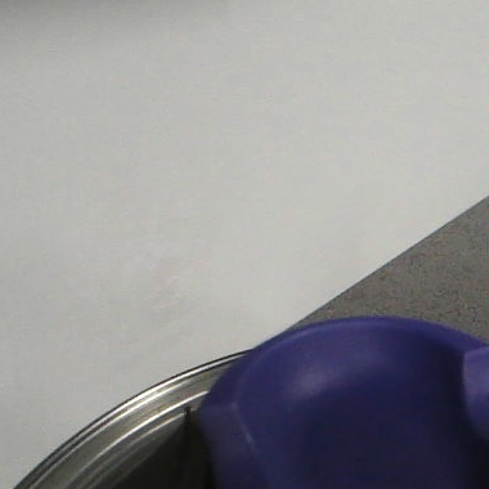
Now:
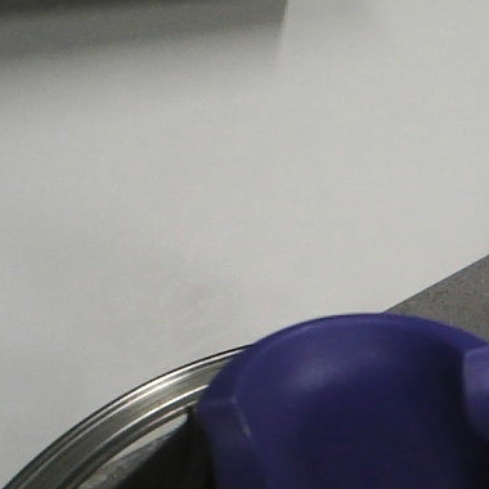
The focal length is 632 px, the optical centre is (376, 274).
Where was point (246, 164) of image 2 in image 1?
[206, 121]
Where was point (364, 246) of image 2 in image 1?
[337, 210]
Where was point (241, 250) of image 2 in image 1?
[208, 218]
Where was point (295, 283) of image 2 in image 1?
[268, 253]
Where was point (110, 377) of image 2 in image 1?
[76, 368]
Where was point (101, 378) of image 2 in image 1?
[66, 371]
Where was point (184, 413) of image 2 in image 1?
moved
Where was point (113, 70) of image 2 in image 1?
[49, 14]
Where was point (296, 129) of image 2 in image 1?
[256, 81]
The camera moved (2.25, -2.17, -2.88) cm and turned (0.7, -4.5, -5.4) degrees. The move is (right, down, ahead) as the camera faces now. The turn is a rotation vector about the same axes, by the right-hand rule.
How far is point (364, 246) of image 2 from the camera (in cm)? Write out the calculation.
In image 1: (337, 210)
Lens distortion: small
With the camera's turn undone = (337, 210) rotated by (-0.7, 4.5, 5.4) degrees = (392, 217)
Parallax in y = 217 - 246 = -29 px
Pixels from centre = 217 - 274 = -57 px
Depth = (focal length * move down - pixels from centre * move ahead) / parallax = (632 * (-2.17) - (-57) * (-2.88)) / (-29) = (-1371.44 - 164.16) / (-29) = -1535.6 / (-29) = 53.0 cm
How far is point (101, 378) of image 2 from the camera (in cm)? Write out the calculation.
In image 1: (66, 371)
Lens distortion: small
With the camera's turn undone = (66, 371) rotated by (-0.7, 4.5, 5.4) degrees = (117, 349)
Parallax in y = 349 - 378 = -29 px
Pixels from centre = 349 - 274 = 75 px
Depth = (focal length * move down - pixels from centre * move ahead) / parallax = (632 * (-2.17) - 75 * (-2.88)) / (-29) = (-1371.44 - (-216)) / (-29) = -1155.44 / (-29) = 39.8 cm
